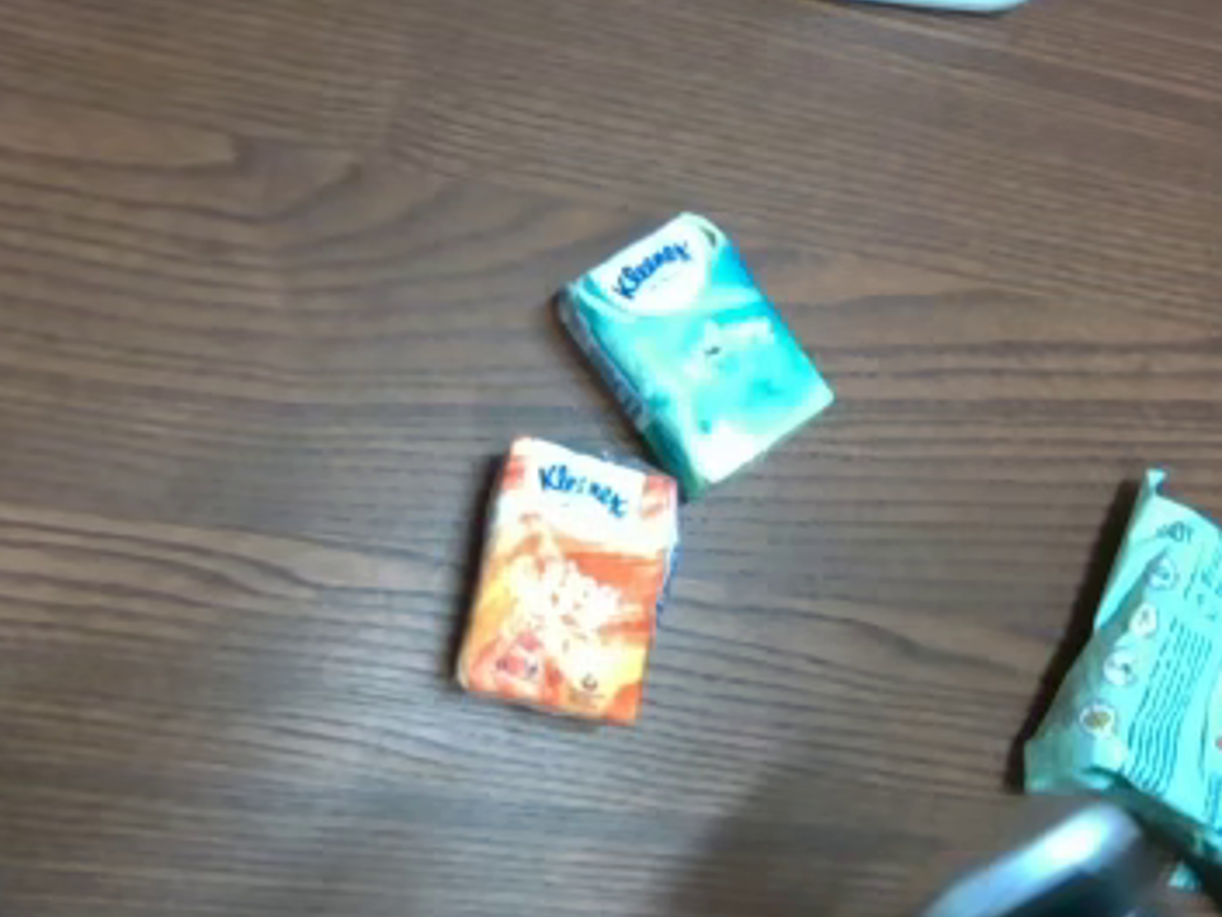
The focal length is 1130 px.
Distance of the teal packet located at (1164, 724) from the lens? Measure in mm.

351 mm.

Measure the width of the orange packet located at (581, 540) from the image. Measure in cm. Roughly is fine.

5 cm.

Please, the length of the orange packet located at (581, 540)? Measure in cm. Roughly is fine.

7 cm.

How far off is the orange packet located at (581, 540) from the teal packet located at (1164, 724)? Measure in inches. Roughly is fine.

8 in.

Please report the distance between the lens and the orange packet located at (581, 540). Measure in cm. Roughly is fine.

32 cm.

